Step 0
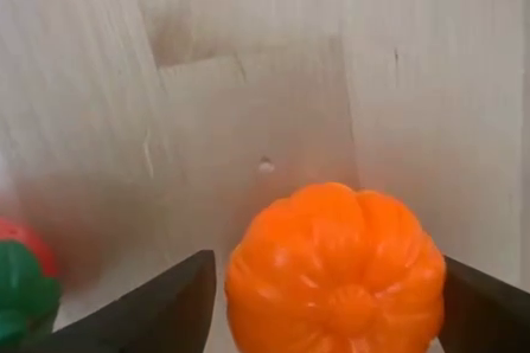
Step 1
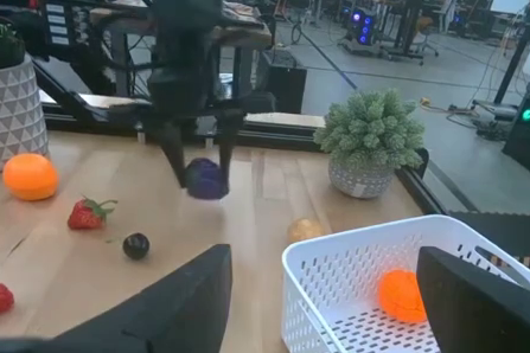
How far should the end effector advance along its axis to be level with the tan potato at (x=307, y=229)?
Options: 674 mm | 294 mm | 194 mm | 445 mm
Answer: 294 mm
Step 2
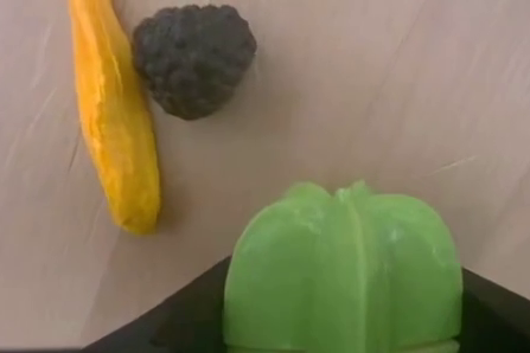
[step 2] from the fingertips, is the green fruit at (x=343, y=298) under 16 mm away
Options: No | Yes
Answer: No
